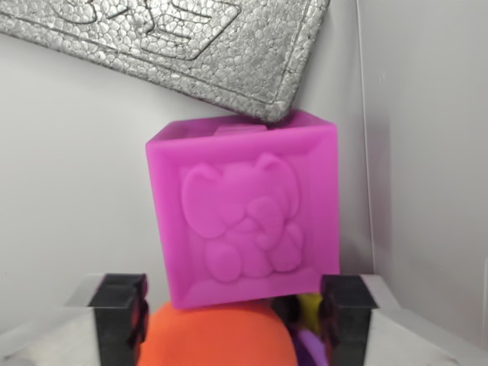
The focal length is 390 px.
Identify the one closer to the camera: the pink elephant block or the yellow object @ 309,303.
pink elephant block
